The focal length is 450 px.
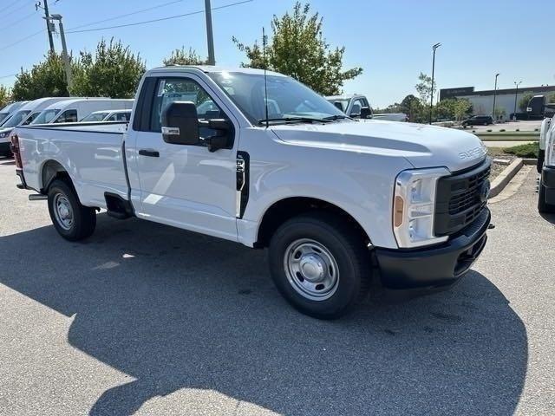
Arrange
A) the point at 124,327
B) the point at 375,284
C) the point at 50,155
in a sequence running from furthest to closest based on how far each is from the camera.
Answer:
the point at 50,155 > the point at 375,284 > the point at 124,327

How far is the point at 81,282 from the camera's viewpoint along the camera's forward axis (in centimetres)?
465

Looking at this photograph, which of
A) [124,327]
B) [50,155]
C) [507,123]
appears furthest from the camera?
[507,123]

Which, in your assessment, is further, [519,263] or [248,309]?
[519,263]

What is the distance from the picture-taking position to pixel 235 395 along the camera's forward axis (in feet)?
9.22

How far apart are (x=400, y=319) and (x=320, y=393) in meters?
1.22

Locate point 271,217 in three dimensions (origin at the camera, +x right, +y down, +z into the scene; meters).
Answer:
(-0.05, 0.08, 3.92)

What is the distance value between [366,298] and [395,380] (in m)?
1.20

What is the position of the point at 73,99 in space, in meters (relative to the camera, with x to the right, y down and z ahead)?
(-8.05, -4.29, 17.91)

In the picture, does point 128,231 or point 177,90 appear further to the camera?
point 128,231

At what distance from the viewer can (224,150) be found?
3.93 m

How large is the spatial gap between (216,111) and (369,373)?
2541 millimetres

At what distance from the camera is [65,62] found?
88.9 feet

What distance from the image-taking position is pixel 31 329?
12.2ft

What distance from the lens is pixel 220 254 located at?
5.46 m

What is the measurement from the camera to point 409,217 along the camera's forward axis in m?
3.04

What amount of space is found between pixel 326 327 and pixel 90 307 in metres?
2.13

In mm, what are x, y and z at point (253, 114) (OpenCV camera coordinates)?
(-209, -817, 3980)

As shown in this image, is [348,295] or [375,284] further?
[375,284]

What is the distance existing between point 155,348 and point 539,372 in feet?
8.65

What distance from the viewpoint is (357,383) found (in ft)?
9.50

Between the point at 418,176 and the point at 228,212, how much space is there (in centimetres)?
174

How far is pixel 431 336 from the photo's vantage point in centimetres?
345
